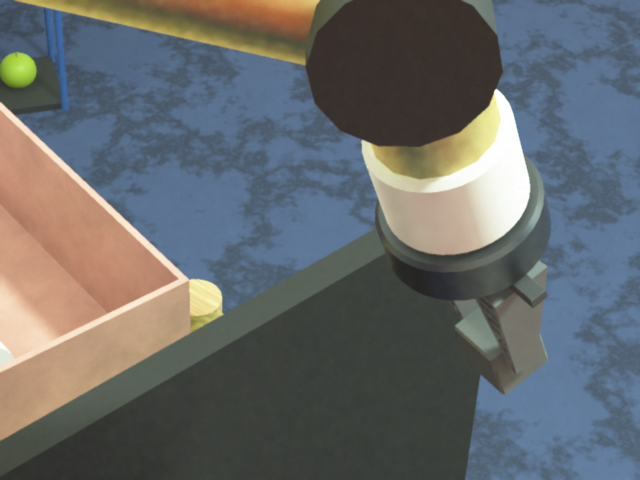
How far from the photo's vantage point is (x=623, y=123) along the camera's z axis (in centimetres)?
312.3

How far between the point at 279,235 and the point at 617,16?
103.7cm

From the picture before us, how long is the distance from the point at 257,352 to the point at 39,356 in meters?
0.276

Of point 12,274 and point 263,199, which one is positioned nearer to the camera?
point 12,274

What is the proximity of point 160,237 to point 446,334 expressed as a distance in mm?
1821

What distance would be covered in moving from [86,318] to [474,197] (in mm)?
690

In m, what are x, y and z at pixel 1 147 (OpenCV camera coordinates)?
(-0.272, -0.079, 1.356)

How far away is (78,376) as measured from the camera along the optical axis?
1.152 m

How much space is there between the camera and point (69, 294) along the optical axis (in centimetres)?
132.8

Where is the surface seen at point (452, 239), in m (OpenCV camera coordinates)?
(0.058, 0.000, 0.691)

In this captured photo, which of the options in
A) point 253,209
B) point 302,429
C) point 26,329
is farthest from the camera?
point 253,209

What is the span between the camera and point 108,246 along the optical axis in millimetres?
1257

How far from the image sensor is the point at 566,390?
2566 millimetres

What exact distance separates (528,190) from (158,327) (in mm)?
526

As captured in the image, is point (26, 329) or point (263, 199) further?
point (263, 199)

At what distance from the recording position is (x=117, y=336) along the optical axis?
1.156 metres

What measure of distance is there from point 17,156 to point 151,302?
0.248 m

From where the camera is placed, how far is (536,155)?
3.034 metres

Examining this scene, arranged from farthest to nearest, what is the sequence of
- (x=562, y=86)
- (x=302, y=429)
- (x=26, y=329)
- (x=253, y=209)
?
1. (x=562, y=86)
2. (x=253, y=209)
3. (x=26, y=329)
4. (x=302, y=429)

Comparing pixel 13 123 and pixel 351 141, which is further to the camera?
pixel 351 141

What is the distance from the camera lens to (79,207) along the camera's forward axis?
4.174 ft

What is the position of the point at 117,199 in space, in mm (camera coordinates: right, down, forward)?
(-369, -74, 2889)

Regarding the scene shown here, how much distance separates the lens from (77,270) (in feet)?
4.361
